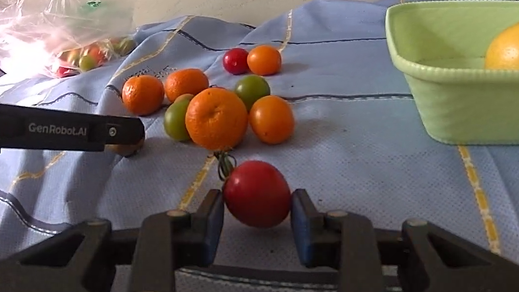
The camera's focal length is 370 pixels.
(1) How wide is the red tomato, so I know how far to open the claw in inches?
Solution: 1.1 inches
(2) Could you estimate how far the green basket is from the camera in inches?
Solution: 6.2 inches
(3) Of the red tomato and the blue cloth, which is a longer way from the camera?
Solution: the blue cloth
(4) Compute the norm of the vector from the green basket located at x=509, y=111 to the blue cloth located at x=362, y=170. In inches, please.
Solution: 3.4 inches
